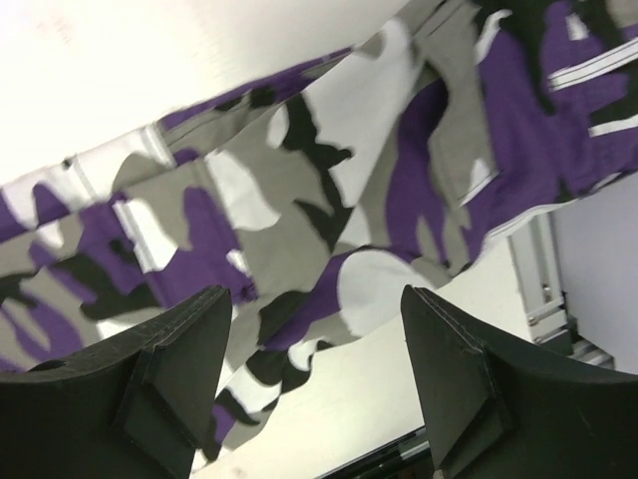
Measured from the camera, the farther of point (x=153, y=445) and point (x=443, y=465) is point (x=443, y=465).
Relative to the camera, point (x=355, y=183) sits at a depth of 22 cm.
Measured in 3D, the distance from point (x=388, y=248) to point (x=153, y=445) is 20 cm.
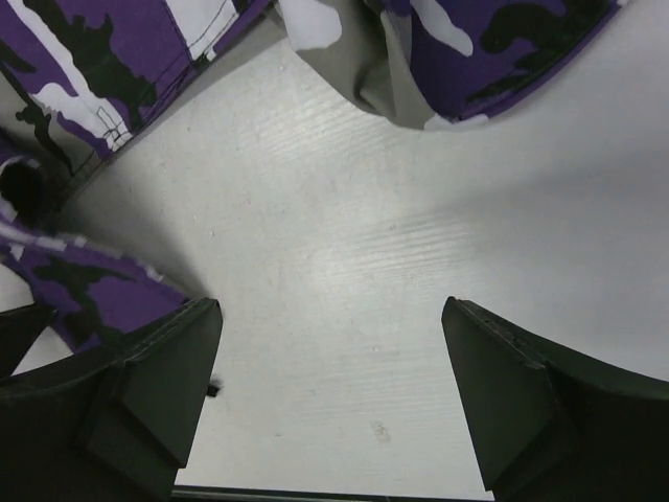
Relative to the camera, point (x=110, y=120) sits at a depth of 26 cm.
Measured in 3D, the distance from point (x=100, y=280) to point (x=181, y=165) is 12 cm.
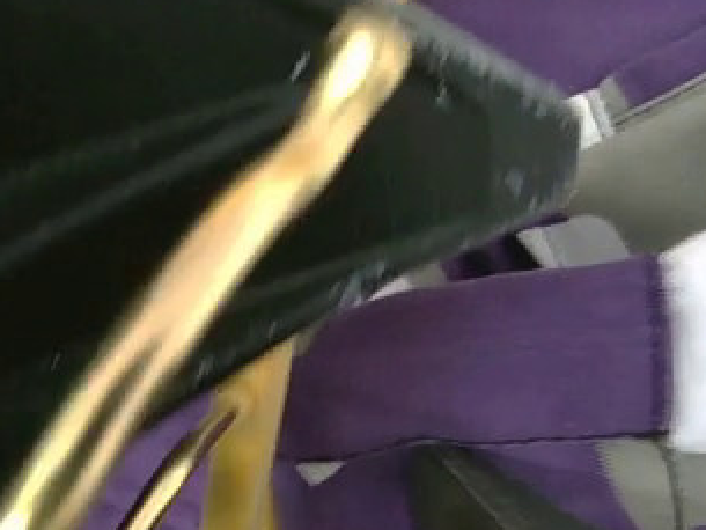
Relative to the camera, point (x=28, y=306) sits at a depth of 8 cm.
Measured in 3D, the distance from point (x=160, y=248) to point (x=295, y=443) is 8 cm.
